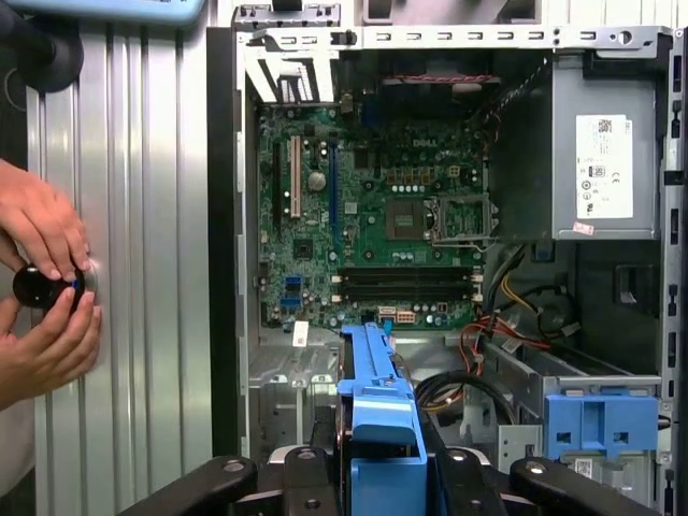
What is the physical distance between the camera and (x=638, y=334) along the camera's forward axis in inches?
13.96

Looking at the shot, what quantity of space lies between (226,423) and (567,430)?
0.830 ft

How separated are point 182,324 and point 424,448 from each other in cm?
42.9

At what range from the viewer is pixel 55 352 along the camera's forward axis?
1.458 ft

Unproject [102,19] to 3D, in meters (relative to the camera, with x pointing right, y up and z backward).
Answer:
(-0.261, 0.264, -0.454)

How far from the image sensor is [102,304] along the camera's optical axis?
48.9cm

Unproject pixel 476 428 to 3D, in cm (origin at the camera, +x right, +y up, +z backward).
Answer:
(13.4, -16.6, -42.6)

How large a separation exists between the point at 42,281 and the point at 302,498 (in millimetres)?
467

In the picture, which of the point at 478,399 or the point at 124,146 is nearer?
the point at 478,399

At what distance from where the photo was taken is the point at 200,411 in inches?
19.35

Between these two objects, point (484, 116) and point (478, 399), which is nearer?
point (478, 399)

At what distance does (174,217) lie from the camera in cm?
48.5

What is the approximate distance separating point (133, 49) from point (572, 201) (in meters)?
0.483

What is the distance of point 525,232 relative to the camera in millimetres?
370

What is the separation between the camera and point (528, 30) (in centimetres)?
30.3

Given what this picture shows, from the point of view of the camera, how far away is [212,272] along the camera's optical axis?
1.017 ft

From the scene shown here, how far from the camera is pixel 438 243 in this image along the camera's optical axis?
18.14 inches

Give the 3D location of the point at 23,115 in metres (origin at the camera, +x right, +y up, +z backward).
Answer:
(-0.377, 0.174, -0.493)

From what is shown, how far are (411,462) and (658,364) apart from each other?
1.012ft

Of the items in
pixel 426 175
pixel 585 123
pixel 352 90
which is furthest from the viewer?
pixel 426 175

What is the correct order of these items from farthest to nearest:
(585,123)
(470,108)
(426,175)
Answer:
1. (426,175)
2. (470,108)
3. (585,123)

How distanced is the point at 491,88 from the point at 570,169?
0.090m
